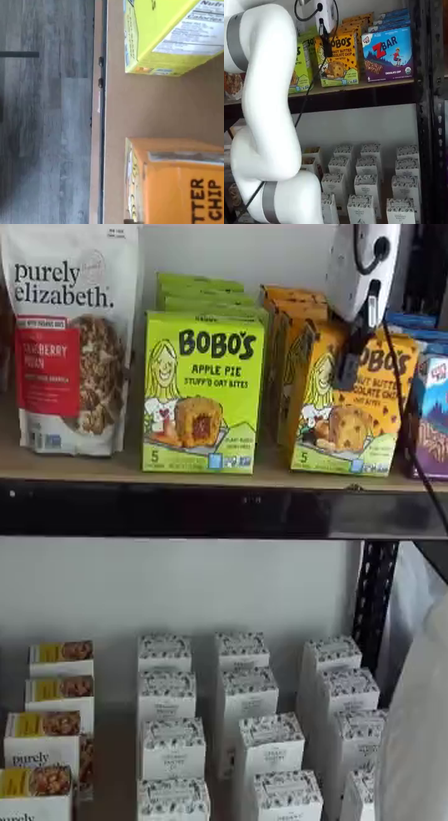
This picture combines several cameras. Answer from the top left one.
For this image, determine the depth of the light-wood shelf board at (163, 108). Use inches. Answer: 11 in
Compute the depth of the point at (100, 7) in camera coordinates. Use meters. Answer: 0.92 m
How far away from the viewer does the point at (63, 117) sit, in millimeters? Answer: 968 mm
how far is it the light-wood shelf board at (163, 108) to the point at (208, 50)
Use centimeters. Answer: 9 cm
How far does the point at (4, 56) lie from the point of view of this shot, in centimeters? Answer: 98 cm
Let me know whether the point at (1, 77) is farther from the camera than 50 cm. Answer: yes
